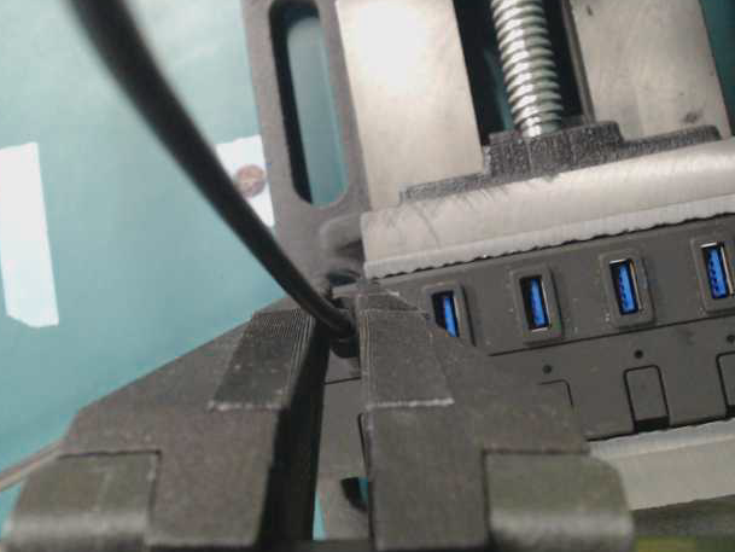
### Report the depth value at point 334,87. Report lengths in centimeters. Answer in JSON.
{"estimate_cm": 24.7}

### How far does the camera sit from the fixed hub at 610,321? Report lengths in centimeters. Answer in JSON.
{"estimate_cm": 18.1}

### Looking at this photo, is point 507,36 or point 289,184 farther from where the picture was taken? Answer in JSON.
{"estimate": "point 289,184"}

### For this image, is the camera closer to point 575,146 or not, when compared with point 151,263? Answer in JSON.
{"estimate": true}

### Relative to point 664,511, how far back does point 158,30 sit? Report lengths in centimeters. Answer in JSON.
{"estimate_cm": 9.3}

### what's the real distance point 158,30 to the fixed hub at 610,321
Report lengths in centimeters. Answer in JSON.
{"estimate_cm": 17.8}

